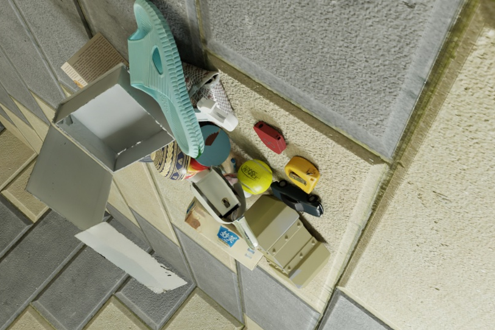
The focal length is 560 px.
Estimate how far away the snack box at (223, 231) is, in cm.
140.9
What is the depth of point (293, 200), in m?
1.024
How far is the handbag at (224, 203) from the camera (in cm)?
106.3
